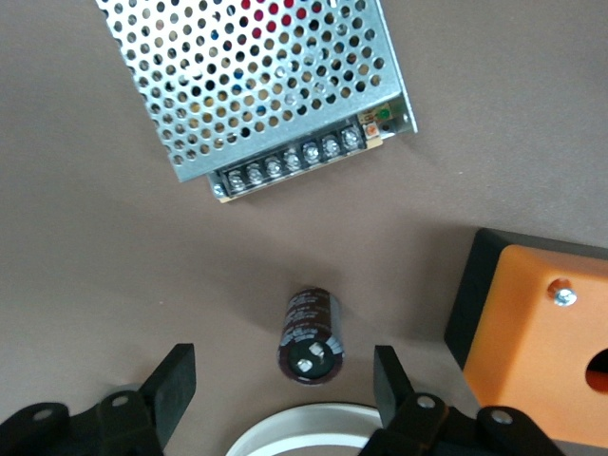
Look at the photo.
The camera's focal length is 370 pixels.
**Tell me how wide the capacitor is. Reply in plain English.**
A grasp on the capacitor requires a jaw opening of about 1.0 inches.

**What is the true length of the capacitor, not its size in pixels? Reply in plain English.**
Based on the photo, the length of the capacitor is estimated at 1.9 inches.

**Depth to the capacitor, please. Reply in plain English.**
The distance from the camera to the capacitor is 6.3 inches.

